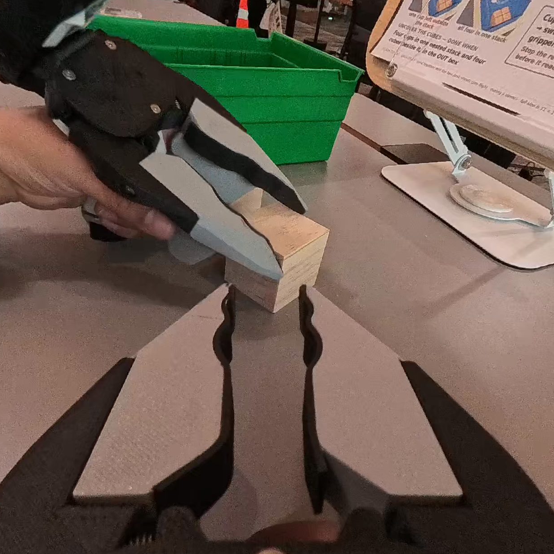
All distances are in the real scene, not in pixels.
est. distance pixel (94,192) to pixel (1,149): 5.3 cm
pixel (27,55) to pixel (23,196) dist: 8.5 cm
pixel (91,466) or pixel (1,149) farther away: Pixel (1,149)
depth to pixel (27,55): 18.6 cm
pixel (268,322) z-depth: 25.0 cm
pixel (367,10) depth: 272.7 cm
